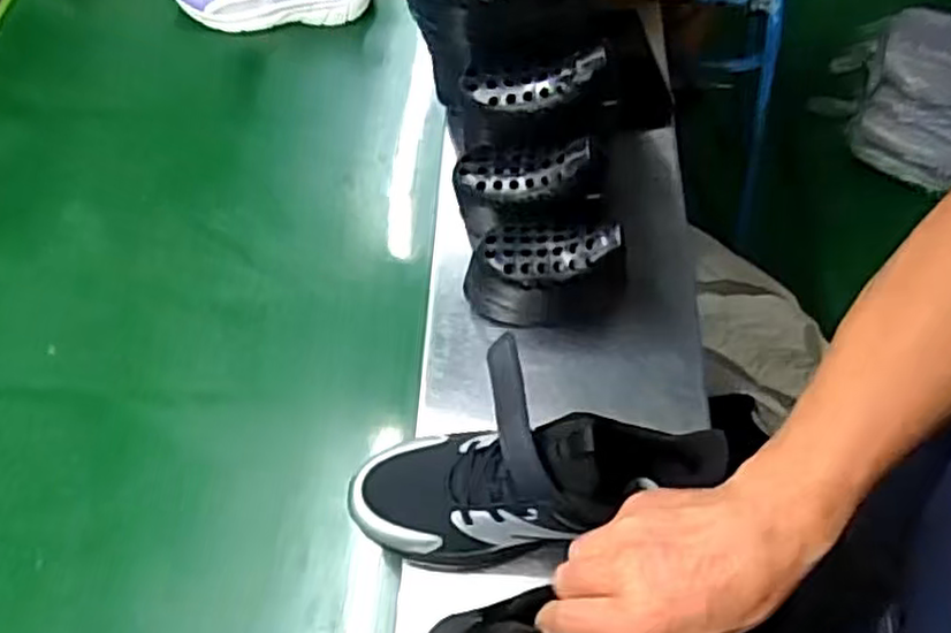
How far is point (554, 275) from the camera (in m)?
0.65
